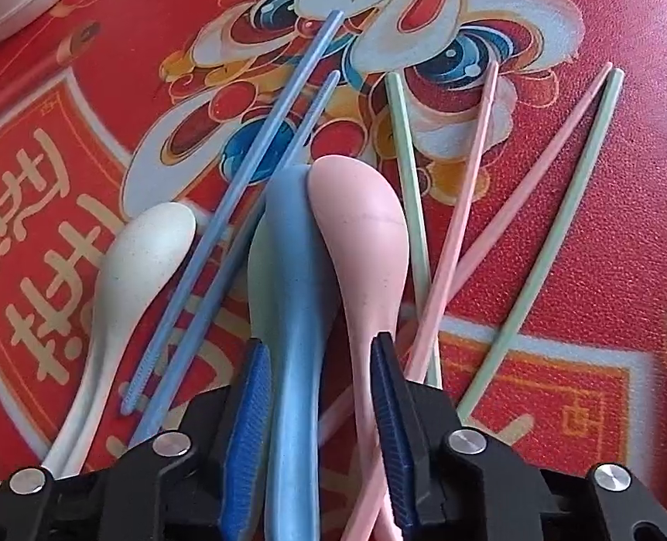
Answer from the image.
**How much further from the camera does the point at [162, 18] appear to be than the blue spoon near [293, 312]? Tell me briefly.**
Something like 4.6 inches.

**How far from the point at [569, 434] is the pink chopsticks near [458, 235]? Tell me briefly.**
About 3.3 inches, straight-line.

**How far away does the point at [309, 358] sit from the point where this was shot? Tell me briefly.**
Around 6.2 inches.

